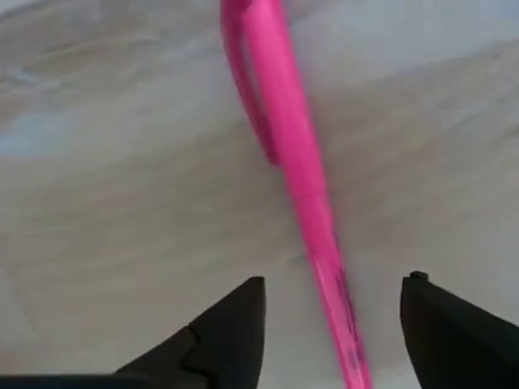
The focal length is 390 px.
Report the horizontal and vertical correction that brings the gripper in line with the pink pen @ (254, 22). A rough figure will do.
=> Needs 2 cm to the left and 7 cm up to point at the pink pen @ (254, 22).
From the camera, how far is the pink pen @ (254, 22)? A rough figure will do.
=> Roughly 10 cm.
